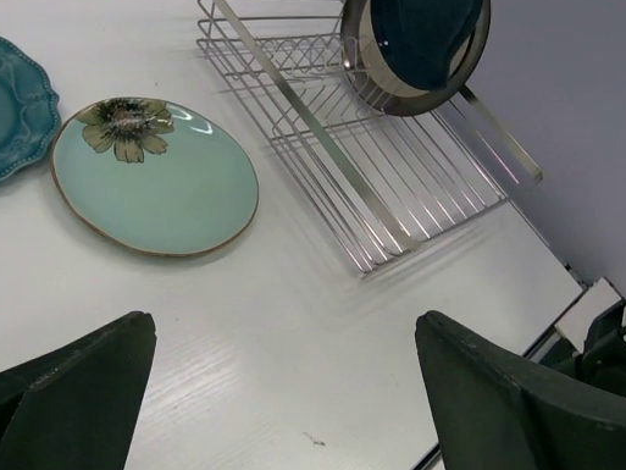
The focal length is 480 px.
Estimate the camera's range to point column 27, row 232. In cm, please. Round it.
Somewhere near 40 cm.
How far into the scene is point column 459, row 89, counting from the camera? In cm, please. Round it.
Depth: 69 cm.
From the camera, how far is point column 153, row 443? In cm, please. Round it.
It's about 35 cm away.
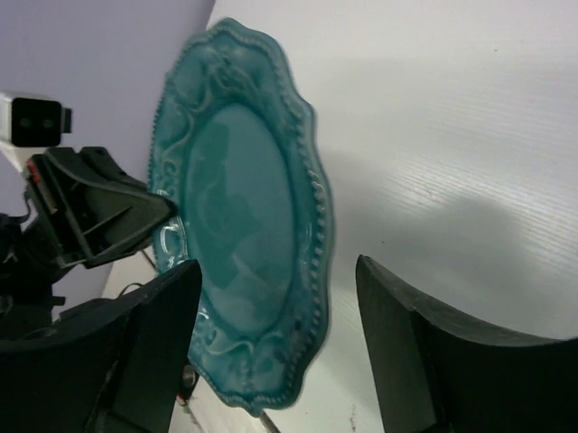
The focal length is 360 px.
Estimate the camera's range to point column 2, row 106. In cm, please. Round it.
Somewhere near 28 cm.
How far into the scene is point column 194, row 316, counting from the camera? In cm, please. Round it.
Depth: 14 cm.
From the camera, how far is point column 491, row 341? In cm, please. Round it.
It's about 6 cm away.
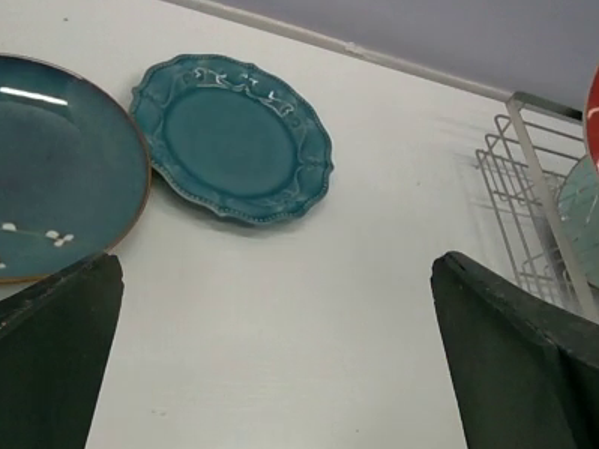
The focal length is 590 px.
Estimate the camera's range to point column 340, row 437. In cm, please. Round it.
Somewhere near 46 cm.
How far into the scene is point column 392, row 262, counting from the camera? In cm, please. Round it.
Depth: 58 cm.
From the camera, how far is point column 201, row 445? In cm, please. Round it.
It's about 41 cm away.
